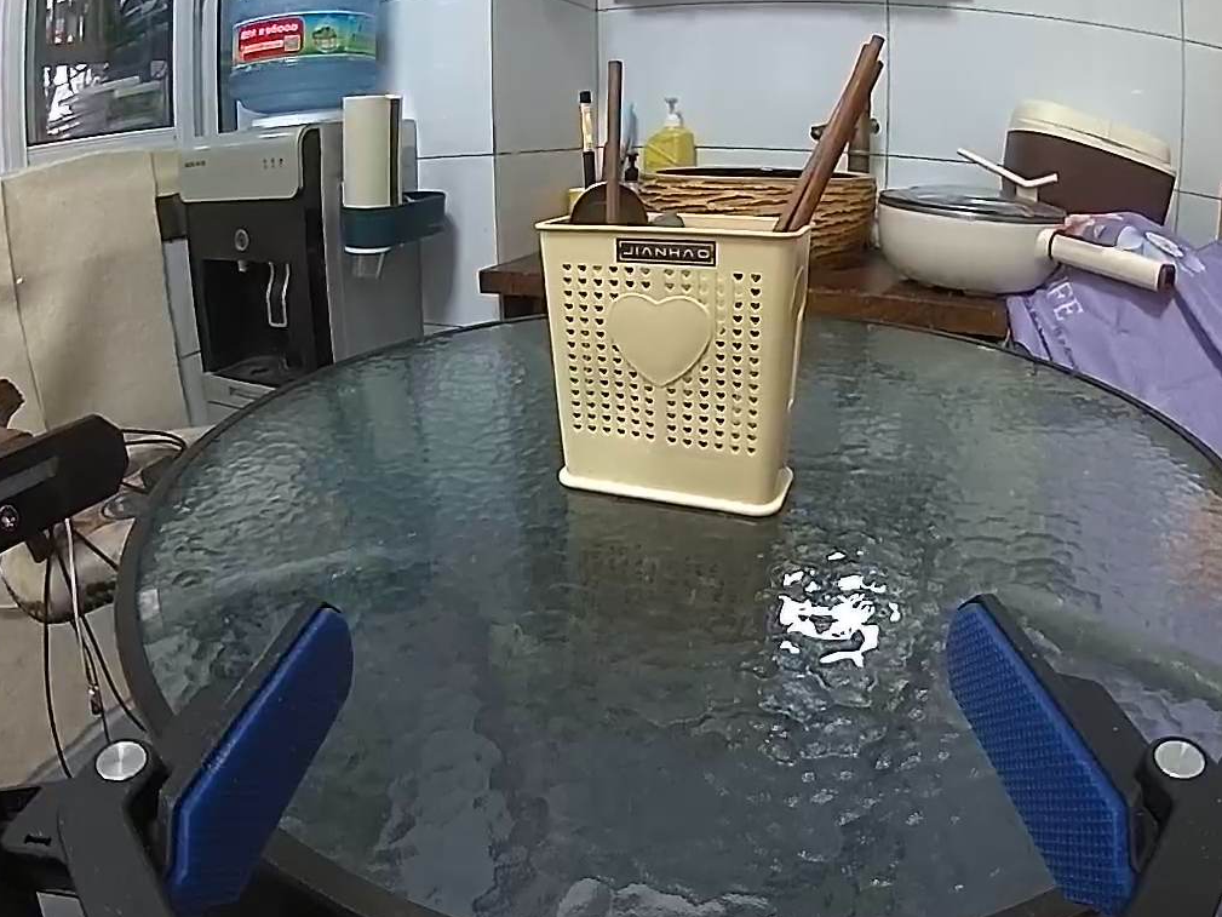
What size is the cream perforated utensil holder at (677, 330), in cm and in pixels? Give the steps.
Actual span ~ 13.4 cm
Opposite edges: (554, 357), (797, 368)
Span in the image = sqrt((797 - 554)**2 + (368 - 357)**2) = 243 px
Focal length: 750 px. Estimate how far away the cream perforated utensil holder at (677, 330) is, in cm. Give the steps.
Depth = focal length * actual span / span in the image = 750 * 13.4 / 243 = 41.4 cm
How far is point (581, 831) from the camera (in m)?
0.209
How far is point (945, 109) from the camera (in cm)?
125.0
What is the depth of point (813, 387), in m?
0.614
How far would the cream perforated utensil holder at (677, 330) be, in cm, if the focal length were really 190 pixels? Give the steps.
Depth = focal length * actual span / span in the image = 190 * 13.4 / 243 = 10.5 cm
